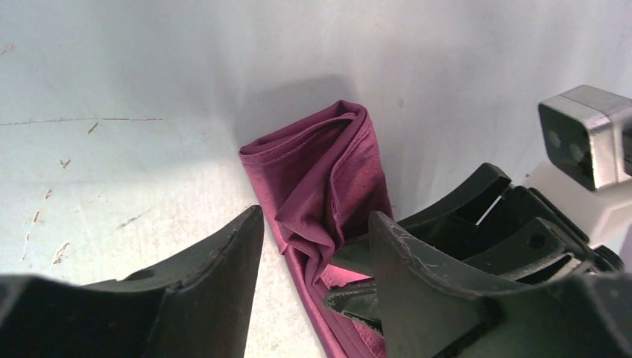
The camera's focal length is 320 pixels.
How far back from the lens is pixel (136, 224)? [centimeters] roughly 16.0 cm
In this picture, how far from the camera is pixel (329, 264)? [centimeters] roughly 21.3 cm
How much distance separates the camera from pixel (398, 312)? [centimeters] roughly 9.6 cm
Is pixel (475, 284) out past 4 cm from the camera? yes
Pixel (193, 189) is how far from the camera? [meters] roughly 0.169 m
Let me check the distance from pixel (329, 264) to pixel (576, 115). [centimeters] roughly 15.5 cm
